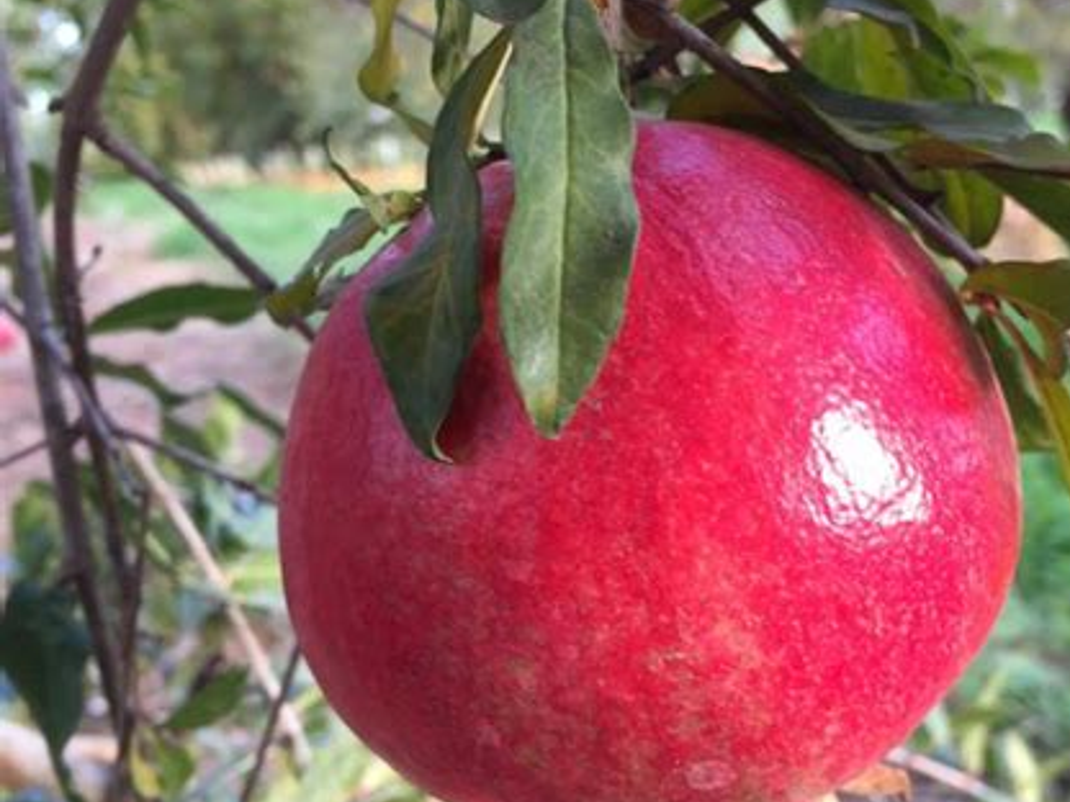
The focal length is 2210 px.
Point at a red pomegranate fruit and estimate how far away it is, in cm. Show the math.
Location: (667, 525)
Opposite edges: (351, 718), (968, 340)
Apparent span = √((968 − 351)² + (718 − 340)²) = 724 px
Actual span ≈ 9.2 cm
Depth = focal length × actual span ÷ apparent span = 2210 × 9.2 ÷ 724 = 28.1 cm
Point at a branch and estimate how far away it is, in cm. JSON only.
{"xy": [793, 62], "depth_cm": 31.4}
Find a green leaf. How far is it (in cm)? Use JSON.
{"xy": [567, 209], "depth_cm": 26.1}
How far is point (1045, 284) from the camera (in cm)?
29.9
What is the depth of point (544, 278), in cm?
25.8
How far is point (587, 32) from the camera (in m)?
0.266
